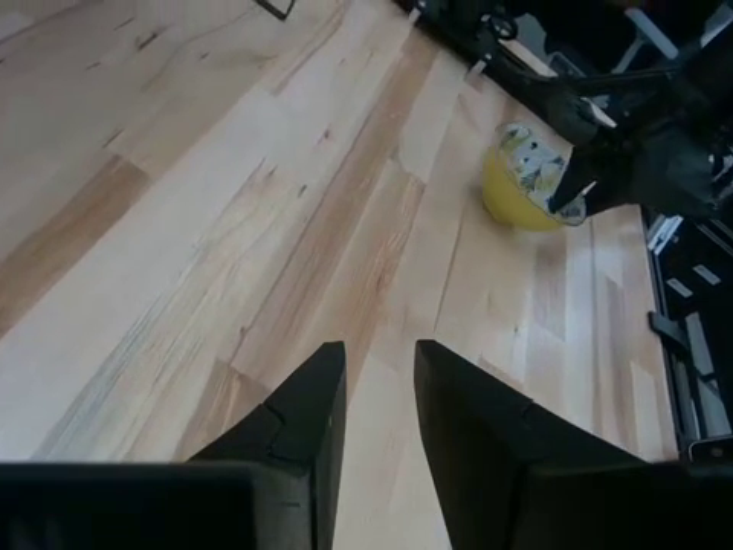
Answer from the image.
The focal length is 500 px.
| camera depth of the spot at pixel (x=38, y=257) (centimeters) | 25 |
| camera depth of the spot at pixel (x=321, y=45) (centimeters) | 50 |
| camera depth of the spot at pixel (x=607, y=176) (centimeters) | 45 |
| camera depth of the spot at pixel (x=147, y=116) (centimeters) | 34 |
